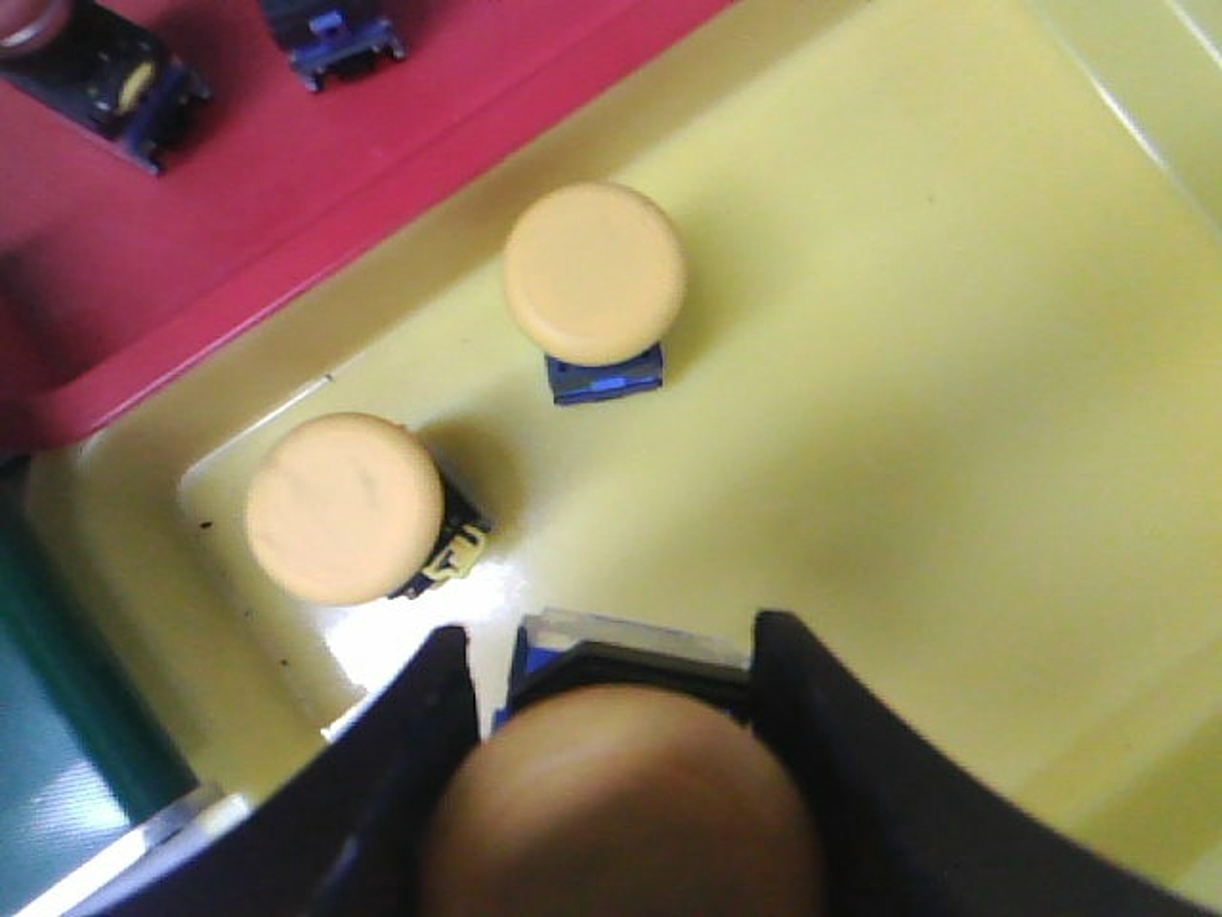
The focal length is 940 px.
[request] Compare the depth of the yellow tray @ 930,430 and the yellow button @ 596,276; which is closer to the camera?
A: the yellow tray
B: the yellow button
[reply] B: the yellow button
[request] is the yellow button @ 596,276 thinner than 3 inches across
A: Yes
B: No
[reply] A: Yes
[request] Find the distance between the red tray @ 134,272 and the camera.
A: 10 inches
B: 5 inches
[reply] A: 10 inches
